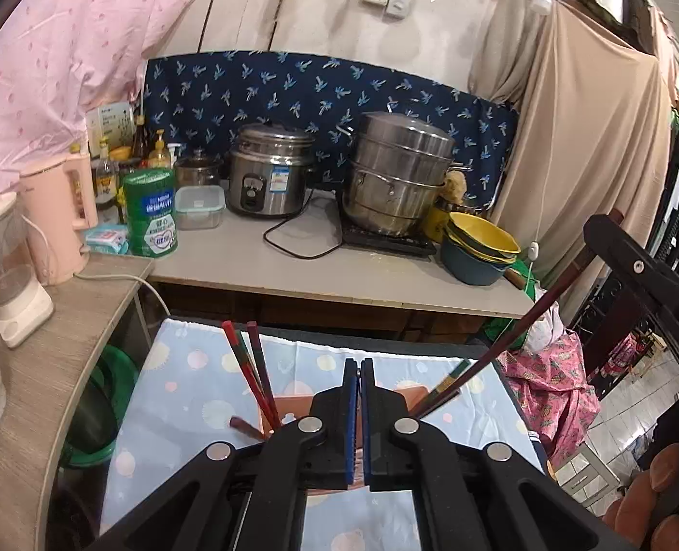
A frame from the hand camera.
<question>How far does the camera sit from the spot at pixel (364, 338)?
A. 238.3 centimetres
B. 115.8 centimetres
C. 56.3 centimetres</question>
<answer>C. 56.3 centimetres</answer>
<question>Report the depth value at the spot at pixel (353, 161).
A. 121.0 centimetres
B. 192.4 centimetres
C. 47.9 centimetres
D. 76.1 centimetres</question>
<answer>D. 76.1 centimetres</answer>
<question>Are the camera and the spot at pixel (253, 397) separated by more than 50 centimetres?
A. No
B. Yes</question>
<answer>A. No</answer>
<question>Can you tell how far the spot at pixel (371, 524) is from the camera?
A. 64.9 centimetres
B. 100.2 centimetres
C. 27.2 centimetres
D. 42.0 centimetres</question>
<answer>C. 27.2 centimetres</answer>
